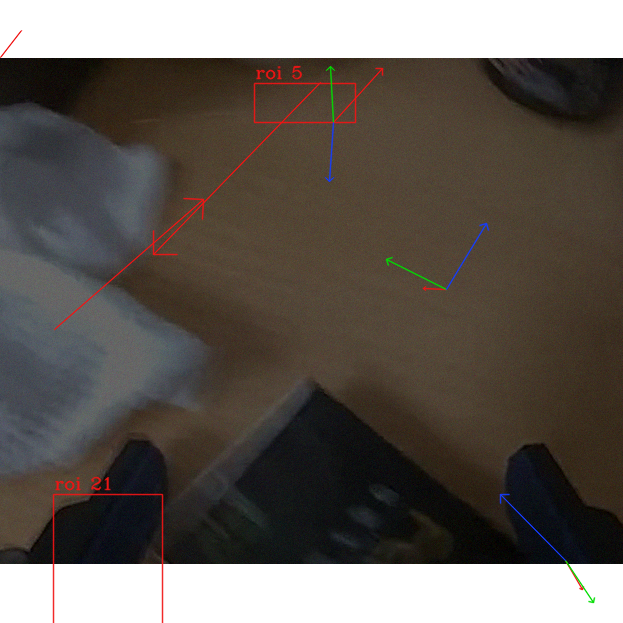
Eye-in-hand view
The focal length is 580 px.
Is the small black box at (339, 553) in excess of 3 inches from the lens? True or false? true
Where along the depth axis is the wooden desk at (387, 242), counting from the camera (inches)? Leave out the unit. 6.3
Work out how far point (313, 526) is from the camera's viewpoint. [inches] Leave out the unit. 4.0
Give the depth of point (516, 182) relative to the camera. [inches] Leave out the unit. 7.0
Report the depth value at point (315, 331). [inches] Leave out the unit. 5.7
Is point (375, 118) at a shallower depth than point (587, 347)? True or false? false
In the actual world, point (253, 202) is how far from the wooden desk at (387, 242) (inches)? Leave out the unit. 1.6
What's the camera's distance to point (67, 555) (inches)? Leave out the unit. 2.9
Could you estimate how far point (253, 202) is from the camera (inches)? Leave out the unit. 6.5
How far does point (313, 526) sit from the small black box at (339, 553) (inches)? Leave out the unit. 0.3
